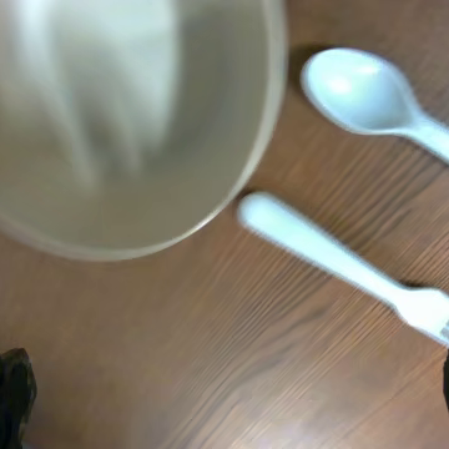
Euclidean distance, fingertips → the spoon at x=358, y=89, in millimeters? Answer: 151
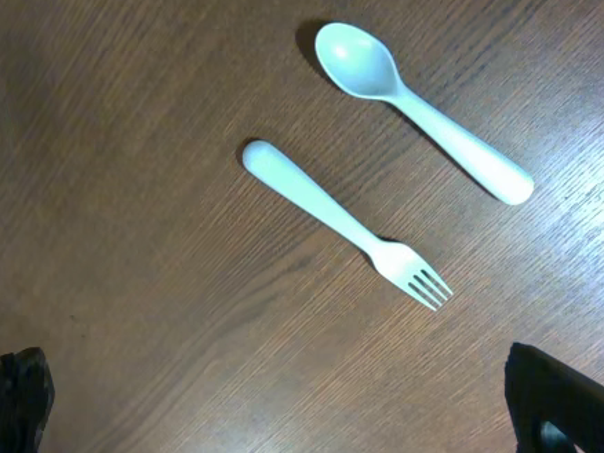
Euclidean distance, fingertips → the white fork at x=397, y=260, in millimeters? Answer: 215
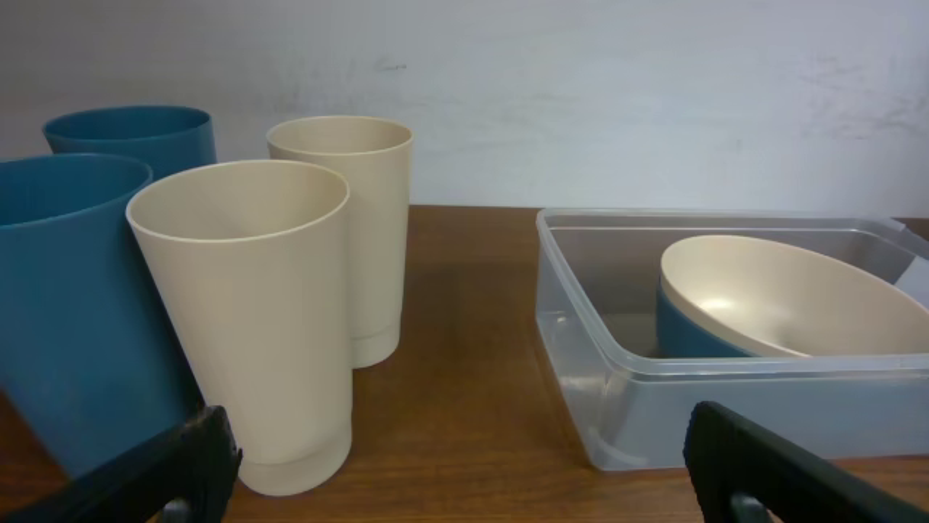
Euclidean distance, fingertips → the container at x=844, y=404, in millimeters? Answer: 271
